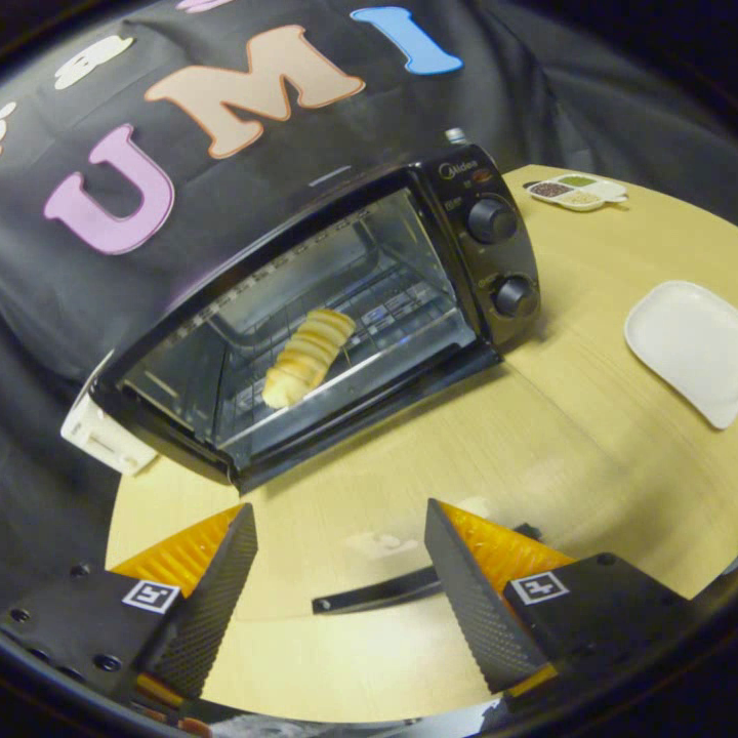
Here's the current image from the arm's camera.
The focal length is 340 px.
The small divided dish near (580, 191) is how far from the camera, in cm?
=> Close to 36.9 cm.
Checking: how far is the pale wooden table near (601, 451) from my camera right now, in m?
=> It's roughly 0.183 m from the lens.
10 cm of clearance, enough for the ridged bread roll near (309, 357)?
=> Yes.
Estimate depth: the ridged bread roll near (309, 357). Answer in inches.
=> The ridged bread roll near (309, 357) sits about 9.7 in away.
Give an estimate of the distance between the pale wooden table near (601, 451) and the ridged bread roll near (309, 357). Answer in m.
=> It comes to 0.231 m.
